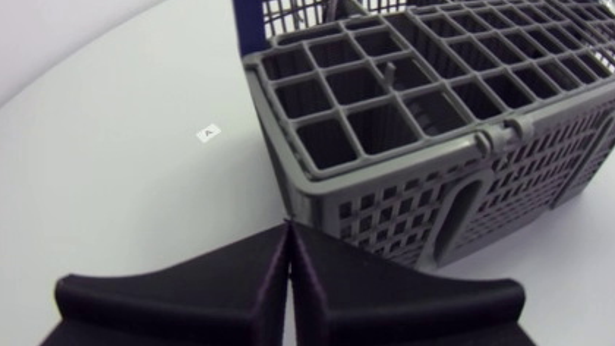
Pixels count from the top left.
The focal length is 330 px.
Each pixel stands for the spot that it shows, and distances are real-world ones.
distance from the spot at [38, 226] to the spot at [54, 186]	44mm
dist the spot at [413, 229] to the spot at [136, 60]	384mm
closest to lens, the spot at [173, 62] or the spot at [413, 229]	the spot at [413, 229]
deeper of the spot at [38, 226] and the spot at [312, 52]	the spot at [38, 226]
